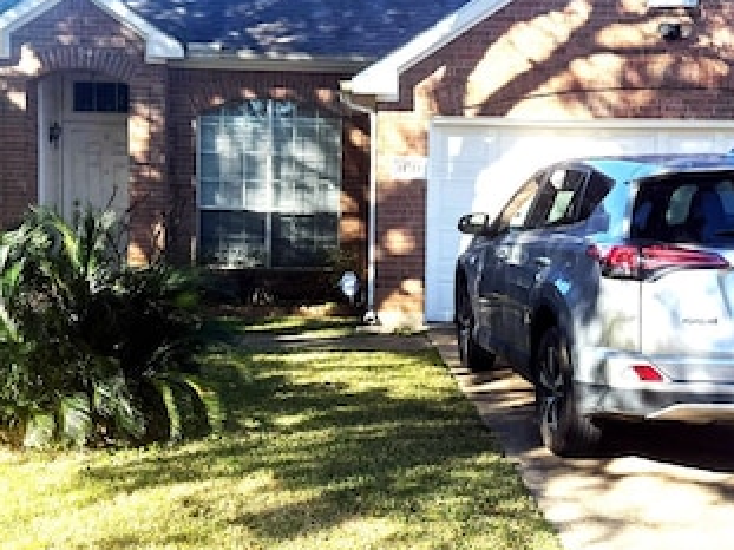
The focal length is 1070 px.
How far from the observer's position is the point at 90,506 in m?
5.29

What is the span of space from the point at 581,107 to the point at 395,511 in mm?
8092

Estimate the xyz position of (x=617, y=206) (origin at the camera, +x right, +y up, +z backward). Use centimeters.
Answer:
(138, 38, -594)

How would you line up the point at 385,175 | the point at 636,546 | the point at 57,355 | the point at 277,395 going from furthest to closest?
1. the point at 385,175
2. the point at 277,395
3. the point at 57,355
4. the point at 636,546

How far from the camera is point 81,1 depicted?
13.3 m

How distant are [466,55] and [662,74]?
2.32 metres

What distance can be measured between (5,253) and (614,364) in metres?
3.73

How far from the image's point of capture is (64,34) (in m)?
13.3

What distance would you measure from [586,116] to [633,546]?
319 inches

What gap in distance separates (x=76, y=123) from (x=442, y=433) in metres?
10.0

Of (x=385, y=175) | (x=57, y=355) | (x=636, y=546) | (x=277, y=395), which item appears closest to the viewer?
(x=636, y=546)

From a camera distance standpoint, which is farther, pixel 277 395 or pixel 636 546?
pixel 277 395

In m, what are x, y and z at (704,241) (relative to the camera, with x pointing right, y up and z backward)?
(1.75, 0.17, -5.59)

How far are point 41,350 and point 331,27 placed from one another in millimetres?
9032

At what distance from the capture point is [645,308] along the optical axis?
557 centimetres

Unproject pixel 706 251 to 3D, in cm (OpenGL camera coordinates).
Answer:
(174, 12, -552)

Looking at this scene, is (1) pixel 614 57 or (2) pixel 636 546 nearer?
(2) pixel 636 546

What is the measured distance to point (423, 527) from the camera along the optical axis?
16.5 feet

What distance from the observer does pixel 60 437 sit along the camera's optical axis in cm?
635

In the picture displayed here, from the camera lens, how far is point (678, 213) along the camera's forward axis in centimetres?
574

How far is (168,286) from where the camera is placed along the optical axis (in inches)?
272

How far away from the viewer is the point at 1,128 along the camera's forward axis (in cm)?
1348
